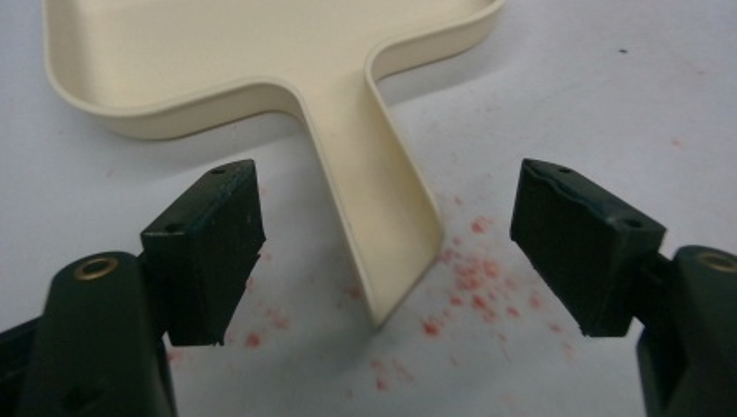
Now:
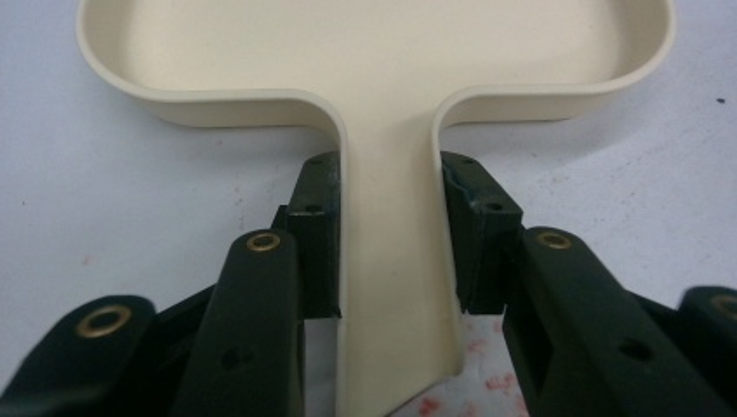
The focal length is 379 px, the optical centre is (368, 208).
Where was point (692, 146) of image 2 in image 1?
[599, 85]
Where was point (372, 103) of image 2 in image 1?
[342, 55]
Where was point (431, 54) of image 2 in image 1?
[391, 20]
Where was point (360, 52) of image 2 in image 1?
[333, 19]
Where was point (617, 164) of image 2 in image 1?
[540, 98]
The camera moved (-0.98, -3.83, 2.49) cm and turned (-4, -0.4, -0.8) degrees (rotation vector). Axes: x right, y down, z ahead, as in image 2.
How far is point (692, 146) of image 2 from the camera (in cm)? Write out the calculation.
Same point in image 1: (599, 85)
Lens distortion: small
With the camera's turn undone = (599, 85) rotated by (4, 0.4, 0.8) degrees = (611, 58)
Shift in y = 58 − 146 = -88 px
Pixels from centre = 58 − 208 = -150 px
Depth = (focal length × move down − pixels from centre × move ahead) ÷ shift = (379 × (-3.83) − (-150) × 2.49) ÷ (-88) = (-1451.57 − (-373.5)) ÷ (-88) = -1078.07 ÷ (-88) = 12.3 cm
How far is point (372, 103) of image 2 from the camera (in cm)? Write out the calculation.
Same point in image 1: (342, 55)
Lens distortion: small
With the camera's turn undone = (342, 55) rotated by (4, 0.4, 0.8) degrees = (346, 23)
Shift in y = 23 − 103 = -80 px
Pixels from centre = 23 − 208 = -185 px
Depth = (focal length × move down − pixels from centre × move ahead) ÷ shift = (379 × (-3.83) − (-185) × 2.49) ÷ (-80) = (-1451.57 − (-460.65)) ÷ (-80) = -990.92 ÷ (-80) = 12.4 cm
